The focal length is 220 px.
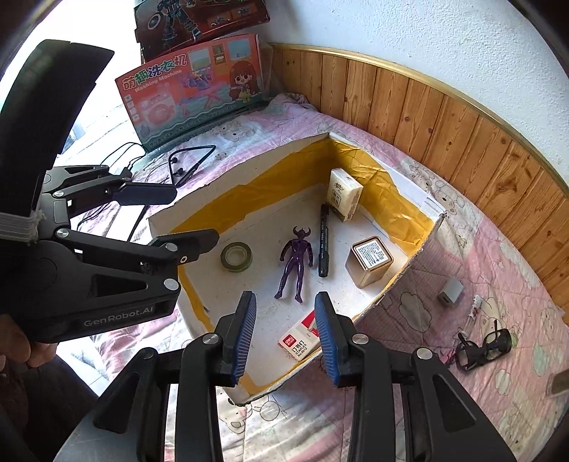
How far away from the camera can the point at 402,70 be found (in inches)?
13.28

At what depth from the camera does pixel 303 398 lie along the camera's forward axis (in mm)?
215

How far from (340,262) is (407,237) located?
11.4 cm

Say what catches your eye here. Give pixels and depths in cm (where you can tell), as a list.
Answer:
- box (339, 304)
- red-and-white staple packet (296, 342): 24.3 cm

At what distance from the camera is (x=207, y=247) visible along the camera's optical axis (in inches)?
5.70

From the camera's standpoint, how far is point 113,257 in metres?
0.08

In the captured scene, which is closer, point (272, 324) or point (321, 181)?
point (272, 324)

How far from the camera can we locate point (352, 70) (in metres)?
0.43

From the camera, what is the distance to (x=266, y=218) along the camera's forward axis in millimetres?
370

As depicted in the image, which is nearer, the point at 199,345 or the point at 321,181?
the point at 199,345

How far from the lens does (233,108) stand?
666 millimetres

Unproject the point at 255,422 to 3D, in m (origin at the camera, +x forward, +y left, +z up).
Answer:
(0.196, 0.036, -0.221)

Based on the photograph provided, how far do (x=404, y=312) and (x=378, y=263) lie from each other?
0.300ft

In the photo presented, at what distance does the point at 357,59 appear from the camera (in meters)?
0.40

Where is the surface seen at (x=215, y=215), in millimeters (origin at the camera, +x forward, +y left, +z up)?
(302, 99, 36)

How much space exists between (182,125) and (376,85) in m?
0.60

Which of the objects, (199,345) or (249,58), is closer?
(199,345)

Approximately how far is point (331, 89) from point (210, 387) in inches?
27.94
